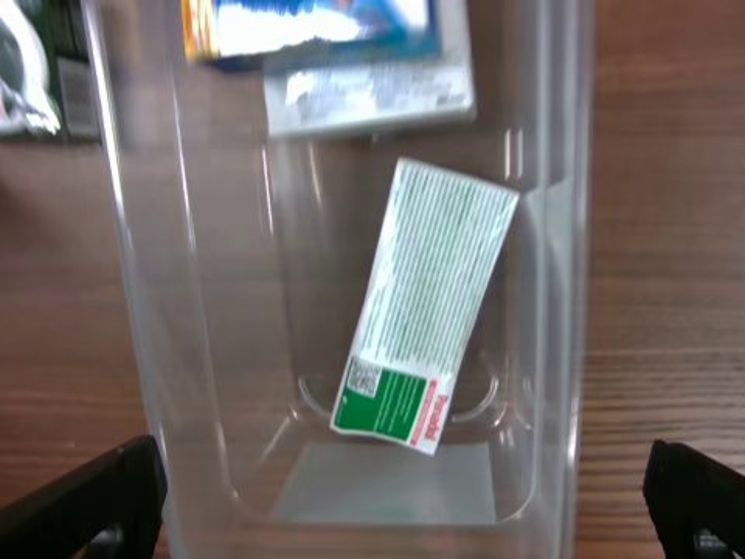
how far r the fingers from the green box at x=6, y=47
[centimeters] No need to be exact. Tell me briefly. 25 cm away.
Which way is the container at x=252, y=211, left or right of the gripper jaws? Tell me briefly. Pretty sure it's left.
How far to go forward till I'm level with the container (centimeters)? No need to be exact. Tell me briefly. 16 cm in the pointing direction.
